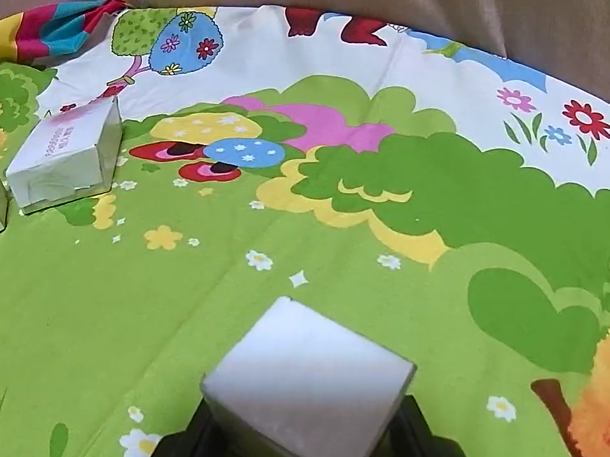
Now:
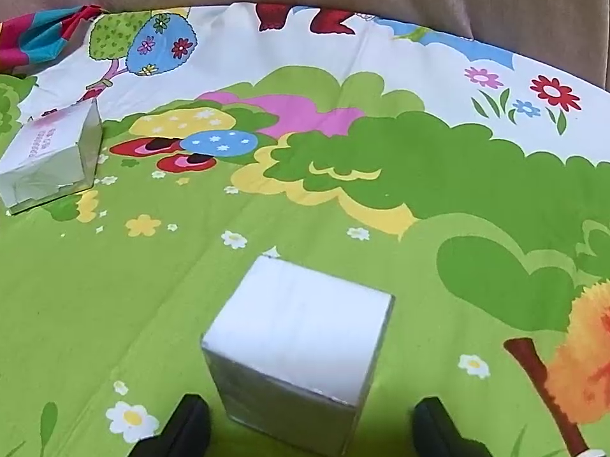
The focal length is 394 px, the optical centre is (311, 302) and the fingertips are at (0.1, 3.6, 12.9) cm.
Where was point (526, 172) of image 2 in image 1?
[556, 203]
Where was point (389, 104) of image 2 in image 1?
[420, 123]
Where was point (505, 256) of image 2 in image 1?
[534, 292]
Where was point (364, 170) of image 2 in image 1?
[394, 192]
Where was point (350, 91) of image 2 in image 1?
[380, 105]
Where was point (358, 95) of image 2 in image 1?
[389, 110]
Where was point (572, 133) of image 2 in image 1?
[603, 164]
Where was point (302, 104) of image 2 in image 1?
[331, 115]
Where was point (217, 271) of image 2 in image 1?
[240, 293]
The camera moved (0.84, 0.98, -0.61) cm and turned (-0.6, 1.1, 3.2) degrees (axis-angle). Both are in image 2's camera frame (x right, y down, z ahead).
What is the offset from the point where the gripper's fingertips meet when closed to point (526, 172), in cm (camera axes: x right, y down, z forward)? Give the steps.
Match in image 1: (556, 203)
Lens distortion: too large to triangulate
Depth ≈ 21.2 cm
Right of the camera ≈ 13.6 cm
Down from the camera ≈ -8.3 cm
Offset = (right, down, depth) - fingertips = (13.6, -8.3, 21.2) - (0.1, 3.6, 12.9) = (13.5, -11.9, 8.3) cm
Between the fingers? no
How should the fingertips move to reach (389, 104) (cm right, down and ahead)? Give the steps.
Match in image 1: (420, 123)
Lens distortion: too large to triangulate
Depth ≈ 26.1 cm
Right of the camera ≈ 5.8 cm
Down from the camera ≈ -14.7 cm
Offset = (right, down, depth) - fingertips = (5.8, -14.7, 26.1) - (0.1, 3.6, 12.9) = (5.7, -18.3, 13.2) cm
Between the fingers? no
